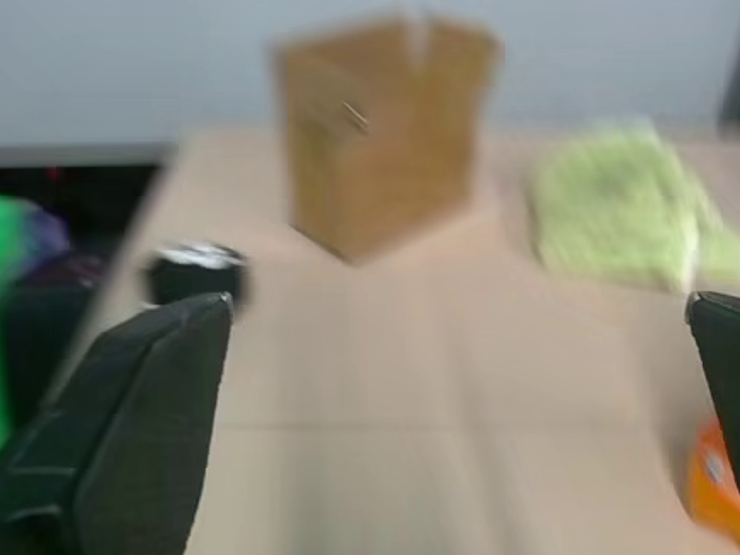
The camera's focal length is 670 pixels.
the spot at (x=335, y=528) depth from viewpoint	29.4cm.
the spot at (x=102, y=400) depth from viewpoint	6.6cm.
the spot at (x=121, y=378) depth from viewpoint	6.9cm.
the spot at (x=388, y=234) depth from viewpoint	46.1cm.
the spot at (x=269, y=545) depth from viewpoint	29.0cm.
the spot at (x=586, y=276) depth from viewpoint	44.4cm.
